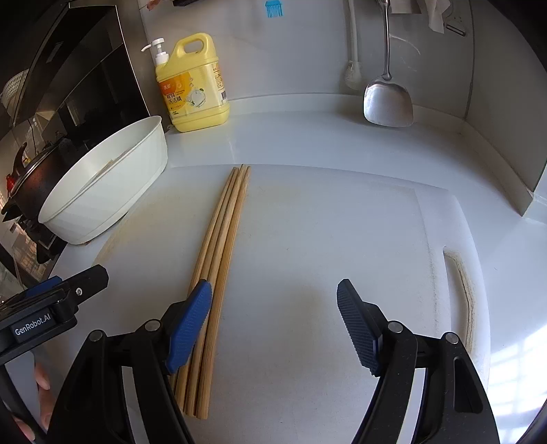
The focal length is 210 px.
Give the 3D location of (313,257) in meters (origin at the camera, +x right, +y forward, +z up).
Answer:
(0.030, 0.153, -0.026)

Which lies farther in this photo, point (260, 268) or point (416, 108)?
point (416, 108)

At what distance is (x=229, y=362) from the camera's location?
0.107 meters

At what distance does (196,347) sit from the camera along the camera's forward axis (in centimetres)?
11.2

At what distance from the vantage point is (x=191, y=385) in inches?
3.73

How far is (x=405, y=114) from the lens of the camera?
28.7cm

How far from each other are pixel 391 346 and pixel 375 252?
97mm

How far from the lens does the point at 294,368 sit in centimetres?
10.1

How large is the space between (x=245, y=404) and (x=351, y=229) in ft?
0.488

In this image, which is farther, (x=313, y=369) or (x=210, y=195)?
(x=210, y=195)

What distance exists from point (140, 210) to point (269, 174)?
0.169 meters

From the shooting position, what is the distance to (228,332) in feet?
0.397

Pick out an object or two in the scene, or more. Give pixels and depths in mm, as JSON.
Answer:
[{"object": "white cutting board", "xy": [325, 257], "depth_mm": 151}]

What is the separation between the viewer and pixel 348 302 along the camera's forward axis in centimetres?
9.5

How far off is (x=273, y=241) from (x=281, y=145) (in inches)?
7.29

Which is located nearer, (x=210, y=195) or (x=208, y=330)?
(x=208, y=330)

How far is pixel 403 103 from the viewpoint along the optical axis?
27.8 centimetres

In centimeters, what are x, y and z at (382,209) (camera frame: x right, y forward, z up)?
(10.0, 17.6, 1.3)
